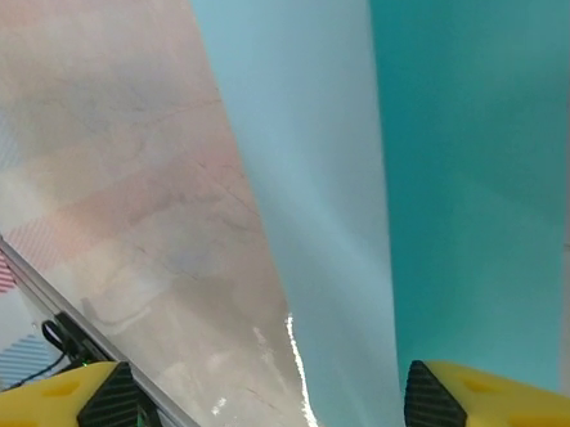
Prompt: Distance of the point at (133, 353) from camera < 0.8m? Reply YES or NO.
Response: YES.

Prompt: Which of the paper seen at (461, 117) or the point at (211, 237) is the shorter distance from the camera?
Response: The paper seen at (461, 117).

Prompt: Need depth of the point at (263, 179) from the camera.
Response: 17.4cm.

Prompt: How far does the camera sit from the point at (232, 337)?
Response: 25.5cm.

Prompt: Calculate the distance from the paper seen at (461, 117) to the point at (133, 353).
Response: 36.5cm.

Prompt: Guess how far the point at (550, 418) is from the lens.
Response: 7.1cm.

